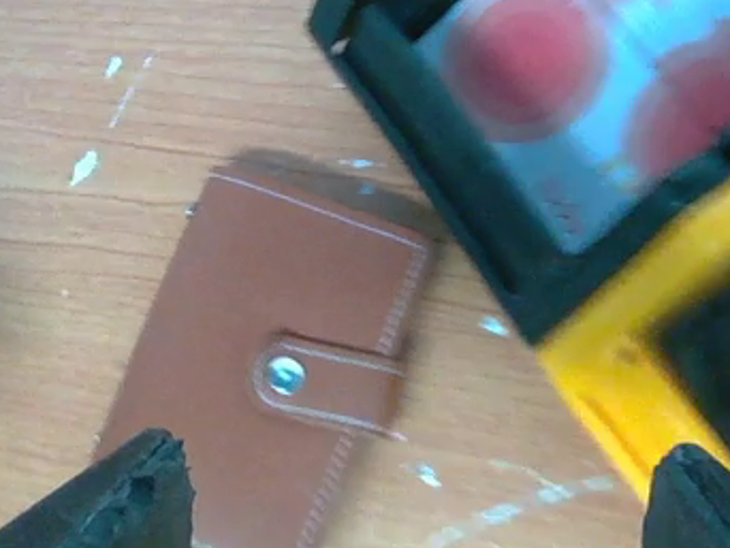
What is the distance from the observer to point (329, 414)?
0.238 metres

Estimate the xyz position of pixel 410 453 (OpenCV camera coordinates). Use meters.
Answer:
(0.014, 0.051, 0.247)

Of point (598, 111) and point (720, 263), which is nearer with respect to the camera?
point (720, 263)

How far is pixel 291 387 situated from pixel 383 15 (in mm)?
108

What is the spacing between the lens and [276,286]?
0.851ft

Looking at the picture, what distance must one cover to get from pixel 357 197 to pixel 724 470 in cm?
19.3

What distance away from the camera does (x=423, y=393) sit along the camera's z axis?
249mm

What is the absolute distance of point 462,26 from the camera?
26.0 cm

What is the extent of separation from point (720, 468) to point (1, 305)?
0.837 ft

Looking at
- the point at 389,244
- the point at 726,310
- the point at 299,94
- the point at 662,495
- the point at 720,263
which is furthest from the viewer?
the point at 299,94

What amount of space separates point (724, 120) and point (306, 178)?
13.0 centimetres

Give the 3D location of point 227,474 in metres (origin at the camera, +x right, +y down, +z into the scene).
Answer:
(-0.038, 0.056, 0.243)

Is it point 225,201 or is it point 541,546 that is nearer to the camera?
point 541,546

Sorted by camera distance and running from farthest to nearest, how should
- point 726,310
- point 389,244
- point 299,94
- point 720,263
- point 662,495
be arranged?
point 299,94 > point 389,244 > point 726,310 > point 720,263 > point 662,495

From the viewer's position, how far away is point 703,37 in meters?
0.242

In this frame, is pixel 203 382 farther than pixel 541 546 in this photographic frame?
Yes

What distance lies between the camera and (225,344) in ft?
0.849

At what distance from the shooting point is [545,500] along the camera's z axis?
236 millimetres

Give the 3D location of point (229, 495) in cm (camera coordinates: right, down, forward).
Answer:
(-3.7, 6.1, 24.1)

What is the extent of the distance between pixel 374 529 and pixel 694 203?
0.132 m

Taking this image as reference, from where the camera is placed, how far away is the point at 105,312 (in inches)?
10.89

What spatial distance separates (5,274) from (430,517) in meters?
0.161

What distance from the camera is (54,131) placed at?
0.970ft
